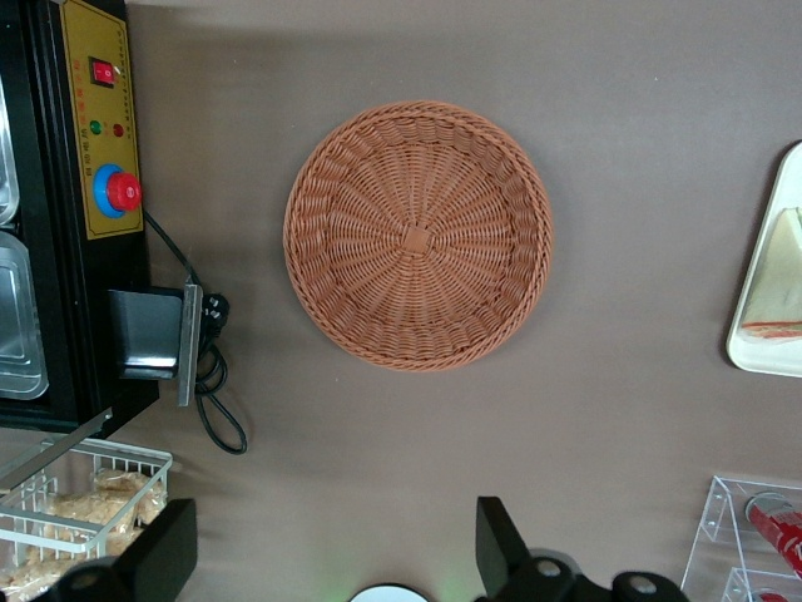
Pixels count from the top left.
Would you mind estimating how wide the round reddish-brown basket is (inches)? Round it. 11 inches.
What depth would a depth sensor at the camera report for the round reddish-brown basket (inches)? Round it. 22 inches.
